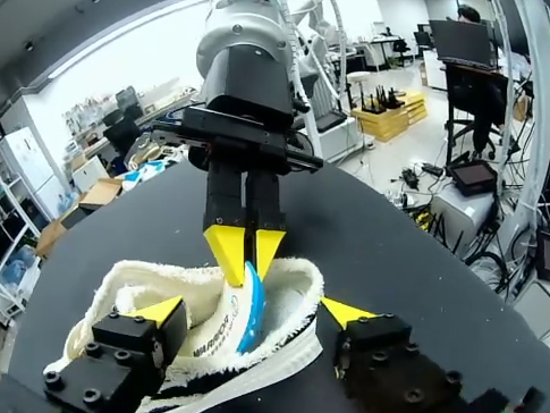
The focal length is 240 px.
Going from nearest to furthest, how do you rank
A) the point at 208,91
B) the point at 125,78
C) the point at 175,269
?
the point at 175,269, the point at 208,91, the point at 125,78

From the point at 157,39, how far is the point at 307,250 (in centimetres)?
491.4

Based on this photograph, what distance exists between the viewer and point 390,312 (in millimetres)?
155

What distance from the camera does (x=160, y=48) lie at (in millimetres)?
3380

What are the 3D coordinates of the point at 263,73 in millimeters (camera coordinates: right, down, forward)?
(-7, -106, 169)

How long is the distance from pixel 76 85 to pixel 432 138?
559.0cm

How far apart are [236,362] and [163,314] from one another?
0.05 metres

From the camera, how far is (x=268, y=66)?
175 millimetres

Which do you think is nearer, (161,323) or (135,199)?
(161,323)

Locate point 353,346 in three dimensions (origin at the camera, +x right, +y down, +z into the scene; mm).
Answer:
(29, 50, 73)

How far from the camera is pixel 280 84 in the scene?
0.17m

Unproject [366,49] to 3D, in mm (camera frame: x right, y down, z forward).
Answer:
(2327, -3823, 4629)

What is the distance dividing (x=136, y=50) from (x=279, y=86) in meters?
4.85

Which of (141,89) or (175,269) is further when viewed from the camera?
(141,89)

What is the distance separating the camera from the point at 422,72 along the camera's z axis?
3.09 metres

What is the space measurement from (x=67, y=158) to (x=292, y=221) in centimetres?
484.2

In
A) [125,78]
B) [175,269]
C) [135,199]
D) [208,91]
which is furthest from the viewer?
[125,78]

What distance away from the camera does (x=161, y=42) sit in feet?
10.95

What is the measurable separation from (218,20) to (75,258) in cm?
49.6

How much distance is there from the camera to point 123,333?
0.06 meters

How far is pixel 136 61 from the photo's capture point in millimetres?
3309

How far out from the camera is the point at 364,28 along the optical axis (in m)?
4.44

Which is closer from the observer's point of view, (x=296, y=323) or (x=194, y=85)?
(x=296, y=323)
